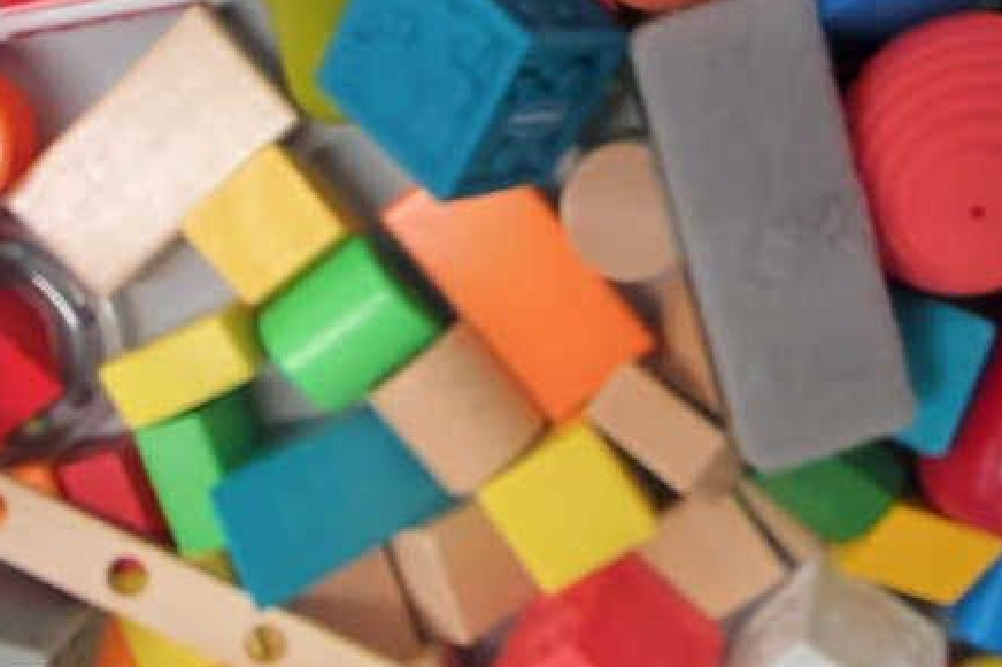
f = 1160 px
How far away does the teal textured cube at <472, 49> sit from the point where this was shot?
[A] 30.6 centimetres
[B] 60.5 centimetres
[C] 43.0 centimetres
A
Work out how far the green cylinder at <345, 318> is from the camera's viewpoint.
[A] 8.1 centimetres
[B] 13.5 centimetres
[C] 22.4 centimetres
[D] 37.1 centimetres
D
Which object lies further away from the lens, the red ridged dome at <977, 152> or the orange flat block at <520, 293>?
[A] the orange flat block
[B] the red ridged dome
A
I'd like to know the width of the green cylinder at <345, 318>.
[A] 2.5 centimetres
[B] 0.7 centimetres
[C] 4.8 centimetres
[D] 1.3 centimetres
C
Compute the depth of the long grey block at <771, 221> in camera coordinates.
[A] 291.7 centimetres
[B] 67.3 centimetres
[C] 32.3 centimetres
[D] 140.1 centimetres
C
